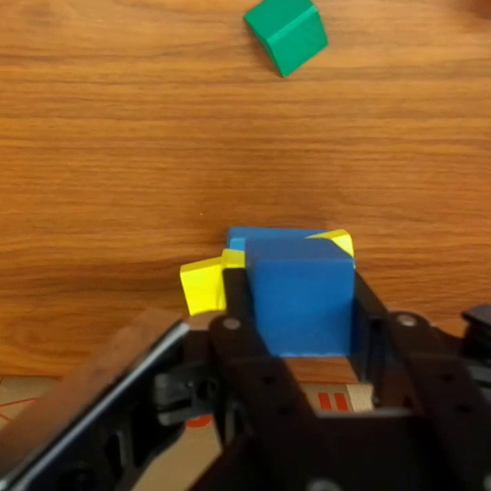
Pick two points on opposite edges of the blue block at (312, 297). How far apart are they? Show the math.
True span ≈ 3.0 cm
Endpoints: (253, 297), (352, 297)
Span in pixels = 352 − 253 = 99 px
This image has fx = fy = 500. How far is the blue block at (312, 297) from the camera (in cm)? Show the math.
Distance from the camera = focal length × true span ÷ span in pixels = 500 × 3.0 ÷ 99 = 15.2 cm
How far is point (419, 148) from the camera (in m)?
0.289
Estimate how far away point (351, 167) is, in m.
0.293
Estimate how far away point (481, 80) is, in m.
0.278
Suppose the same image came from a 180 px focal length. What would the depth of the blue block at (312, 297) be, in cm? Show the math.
Distance from the camera = focal length × true span ÷ span in pixels = 180 × 3.0 ÷ 99 = 5.5 cm
